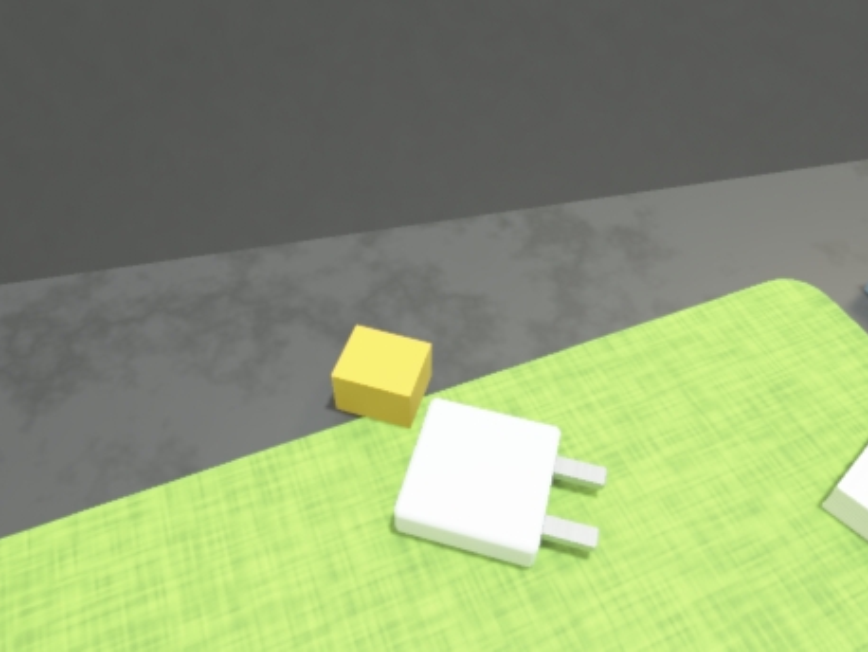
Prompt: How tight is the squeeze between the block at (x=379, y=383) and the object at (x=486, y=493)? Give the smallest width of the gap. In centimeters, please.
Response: 0.6

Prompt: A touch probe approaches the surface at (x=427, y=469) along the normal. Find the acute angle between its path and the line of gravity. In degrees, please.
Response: 0

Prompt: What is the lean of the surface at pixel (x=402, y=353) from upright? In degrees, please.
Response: 90

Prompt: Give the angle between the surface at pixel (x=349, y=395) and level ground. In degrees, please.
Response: 90

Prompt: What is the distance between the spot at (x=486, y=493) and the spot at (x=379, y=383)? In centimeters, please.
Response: 5.2

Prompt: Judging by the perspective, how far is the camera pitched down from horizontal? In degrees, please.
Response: 50

